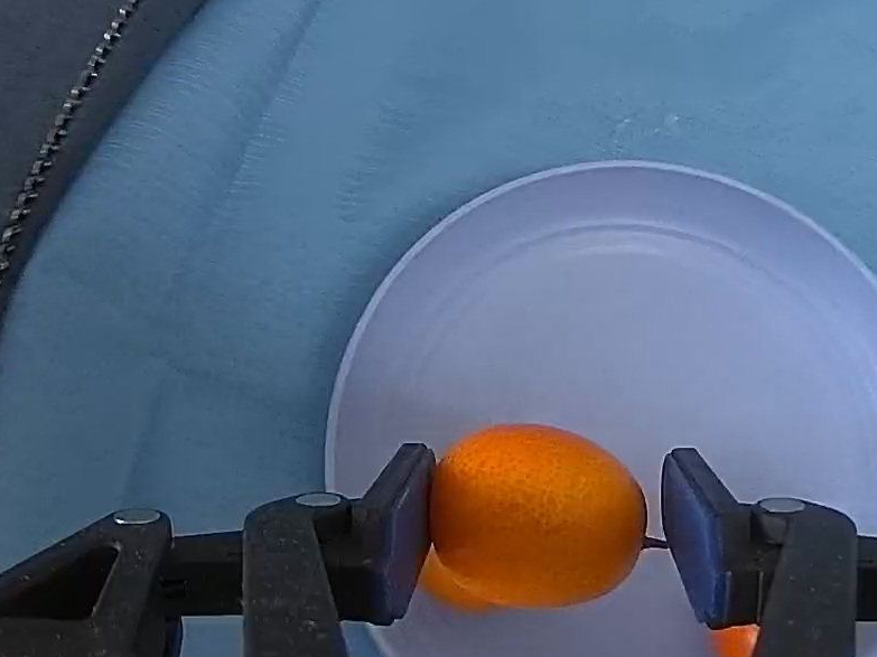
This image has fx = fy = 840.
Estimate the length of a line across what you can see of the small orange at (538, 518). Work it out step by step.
True size: about 3.1 cm
Edge pixels: (538, 425), (538, 607)
Size in the image = 607 - 425 = 182 px
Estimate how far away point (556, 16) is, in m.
0.32
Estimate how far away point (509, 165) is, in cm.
28.5
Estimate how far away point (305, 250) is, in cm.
25.4
